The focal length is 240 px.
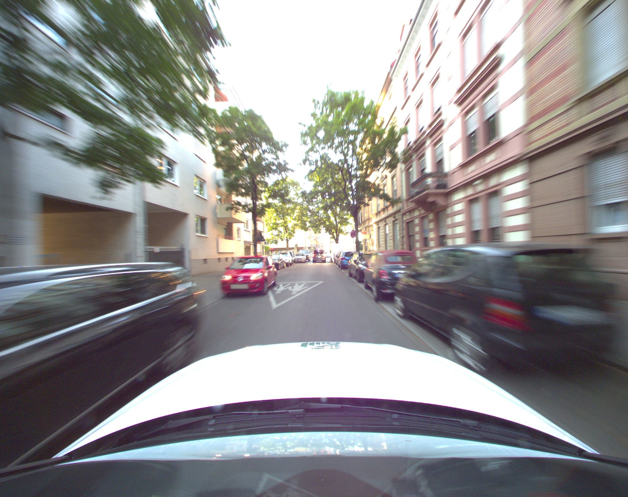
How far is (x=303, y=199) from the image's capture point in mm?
18462

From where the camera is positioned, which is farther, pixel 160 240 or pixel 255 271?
pixel 160 240

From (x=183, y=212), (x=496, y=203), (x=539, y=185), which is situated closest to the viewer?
(x=539, y=185)

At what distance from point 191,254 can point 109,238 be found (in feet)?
16.4

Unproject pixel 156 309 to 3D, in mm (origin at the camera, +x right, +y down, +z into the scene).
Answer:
(-1855, 709, 2884)

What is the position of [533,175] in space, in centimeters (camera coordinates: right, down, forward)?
(670, -221, 733)

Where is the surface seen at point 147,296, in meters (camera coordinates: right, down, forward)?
(-1.98, 0.57, 2.92)

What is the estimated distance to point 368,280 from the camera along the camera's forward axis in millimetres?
8380

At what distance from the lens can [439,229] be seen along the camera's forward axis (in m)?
13.6

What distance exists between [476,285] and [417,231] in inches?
556

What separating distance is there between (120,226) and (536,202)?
52.6 feet

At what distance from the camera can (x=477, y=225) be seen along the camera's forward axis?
10206 millimetres

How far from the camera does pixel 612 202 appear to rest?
17.9 feet

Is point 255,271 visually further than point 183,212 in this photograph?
No

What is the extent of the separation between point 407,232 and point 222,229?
1608 cm

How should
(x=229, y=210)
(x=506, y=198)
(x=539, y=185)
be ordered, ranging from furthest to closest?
1. (x=229, y=210)
2. (x=506, y=198)
3. (x=539, y=185)

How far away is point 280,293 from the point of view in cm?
906

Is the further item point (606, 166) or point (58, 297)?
point (606, 166)

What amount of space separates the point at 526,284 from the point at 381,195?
13.2 metres

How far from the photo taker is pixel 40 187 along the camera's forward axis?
292 inches

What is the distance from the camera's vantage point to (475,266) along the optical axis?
3046 mm

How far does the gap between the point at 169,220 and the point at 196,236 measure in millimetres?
1859

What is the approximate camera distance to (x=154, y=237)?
15749 mm
